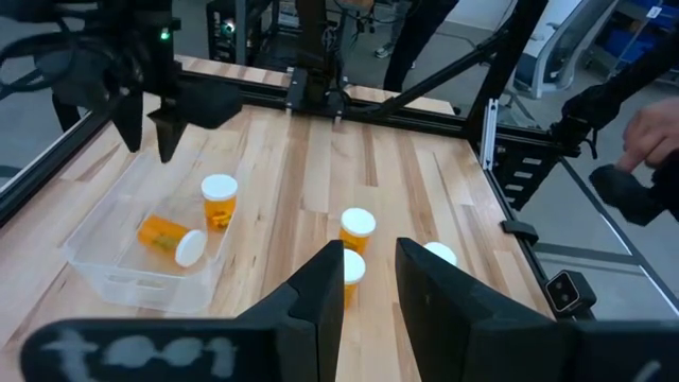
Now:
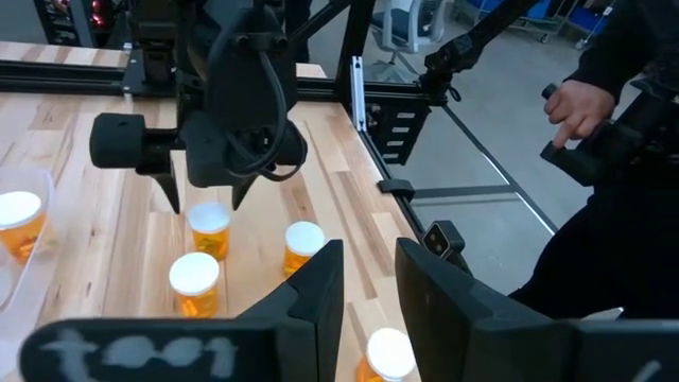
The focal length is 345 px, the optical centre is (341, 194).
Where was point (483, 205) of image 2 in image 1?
[595, 272]
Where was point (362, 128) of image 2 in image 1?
[487, 168]
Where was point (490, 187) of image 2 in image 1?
[609, 254]
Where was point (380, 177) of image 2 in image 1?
[503, 217]
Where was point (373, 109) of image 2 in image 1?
[498, 151]
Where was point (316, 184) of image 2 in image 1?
[441, 212]
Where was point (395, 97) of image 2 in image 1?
[523, 141]
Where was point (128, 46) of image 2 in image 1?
[291, 70]
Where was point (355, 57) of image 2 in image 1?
[492, 100]
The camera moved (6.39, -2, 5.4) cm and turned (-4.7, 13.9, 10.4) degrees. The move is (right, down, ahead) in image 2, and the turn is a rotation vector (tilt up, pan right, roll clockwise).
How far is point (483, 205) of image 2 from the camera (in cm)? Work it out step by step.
In image 1: (595, 272)
Lens distortion: small
Corrected for the turn = (595, 272) rotated by (4.7, -13.9, -10.4) degrees = (488, 201)
Shift in x = 488 - 483 = 5 px, too small to triangulate
Depth ≈ 199.2 cm
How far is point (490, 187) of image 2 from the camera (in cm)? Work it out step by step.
In image 1: (609, 254)
Lens distortion: small
Corrected for the turn = (609, 254) rotated by (4.7, -13.9, -10.4) degrees = (496, 184)
Shift in x = 496 - 490 = 6 px, too small to triangulate
Depth ≈ 214.1 cm
